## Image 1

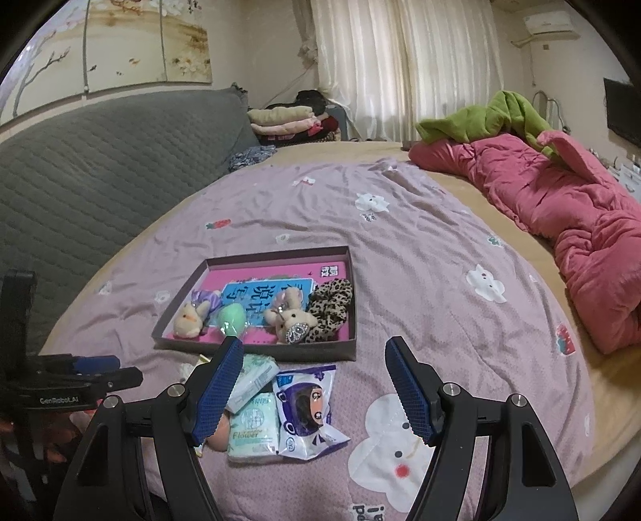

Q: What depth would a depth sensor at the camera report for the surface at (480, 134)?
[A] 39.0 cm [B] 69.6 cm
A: [B]
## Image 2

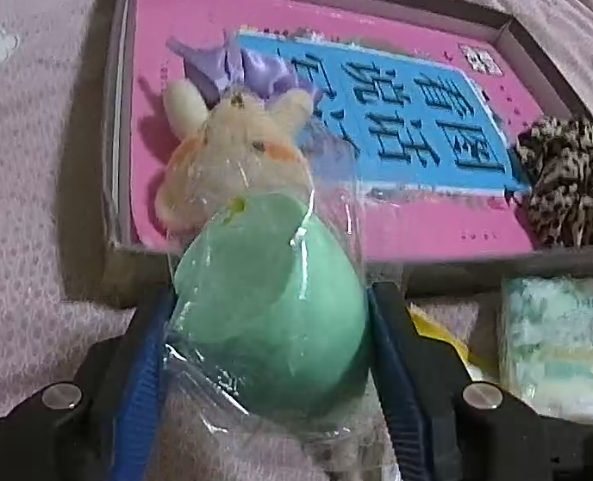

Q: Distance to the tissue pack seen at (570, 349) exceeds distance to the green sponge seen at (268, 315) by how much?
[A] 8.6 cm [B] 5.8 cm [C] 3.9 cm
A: [A]
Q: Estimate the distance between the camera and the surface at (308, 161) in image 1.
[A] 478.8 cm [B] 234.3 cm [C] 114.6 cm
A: [C]
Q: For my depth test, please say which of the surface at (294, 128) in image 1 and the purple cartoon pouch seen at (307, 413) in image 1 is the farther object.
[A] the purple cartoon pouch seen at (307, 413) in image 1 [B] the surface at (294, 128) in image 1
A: [B]
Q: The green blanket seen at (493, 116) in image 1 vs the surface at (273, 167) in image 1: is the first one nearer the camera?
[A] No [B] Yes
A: [B]
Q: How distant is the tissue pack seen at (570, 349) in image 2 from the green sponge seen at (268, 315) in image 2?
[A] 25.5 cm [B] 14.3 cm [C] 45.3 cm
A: [B]
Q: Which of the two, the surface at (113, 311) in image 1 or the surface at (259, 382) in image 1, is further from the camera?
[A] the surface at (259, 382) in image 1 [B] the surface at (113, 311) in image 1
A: [B]
